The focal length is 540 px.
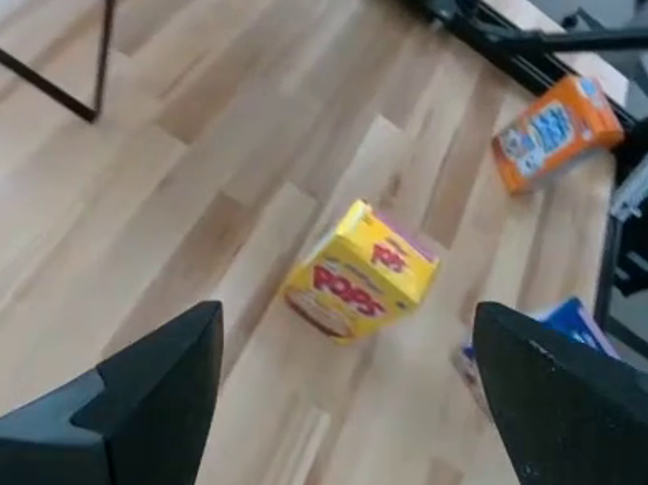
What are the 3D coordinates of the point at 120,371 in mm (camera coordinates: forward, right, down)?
(73, -28, 18)

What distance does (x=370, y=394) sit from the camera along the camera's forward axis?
0.45m

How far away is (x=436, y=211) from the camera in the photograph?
565 millimetres

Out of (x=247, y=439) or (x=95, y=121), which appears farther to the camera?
(x=95, y=121)

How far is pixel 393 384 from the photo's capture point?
0.46m

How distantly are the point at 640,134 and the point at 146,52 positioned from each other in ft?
2.03

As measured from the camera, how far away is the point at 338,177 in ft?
1.73

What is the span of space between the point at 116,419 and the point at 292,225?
424 millimetres

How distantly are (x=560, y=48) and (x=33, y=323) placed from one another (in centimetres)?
64.7

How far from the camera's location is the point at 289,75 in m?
0.55

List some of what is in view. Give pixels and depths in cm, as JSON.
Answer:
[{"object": "yellow box", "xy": [363, 270], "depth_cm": 36.1}, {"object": "orange box", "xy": [554, 128], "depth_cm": 56.3}]

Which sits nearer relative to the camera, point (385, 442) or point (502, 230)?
point (385, 442)

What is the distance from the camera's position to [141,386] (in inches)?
2.72

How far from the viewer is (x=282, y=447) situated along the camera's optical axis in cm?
40.4

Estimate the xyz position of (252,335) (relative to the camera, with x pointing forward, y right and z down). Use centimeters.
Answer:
(42.8, -5.7, 7.4)

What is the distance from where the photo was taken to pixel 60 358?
36.3cm

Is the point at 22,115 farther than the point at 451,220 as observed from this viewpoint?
No

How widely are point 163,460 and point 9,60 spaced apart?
46.5 cm
